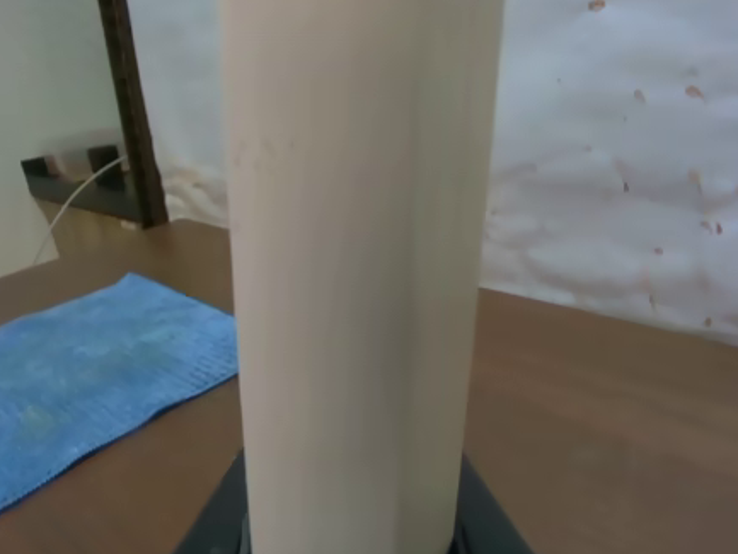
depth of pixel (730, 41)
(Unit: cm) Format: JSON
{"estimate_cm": 38}
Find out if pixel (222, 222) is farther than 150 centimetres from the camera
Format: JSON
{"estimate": false}
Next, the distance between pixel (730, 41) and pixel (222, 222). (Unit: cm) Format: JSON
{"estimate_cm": 67}
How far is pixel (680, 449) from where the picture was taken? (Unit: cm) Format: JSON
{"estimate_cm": 34}
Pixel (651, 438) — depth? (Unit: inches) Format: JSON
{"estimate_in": 14}
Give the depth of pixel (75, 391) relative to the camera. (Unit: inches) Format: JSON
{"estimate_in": 18}
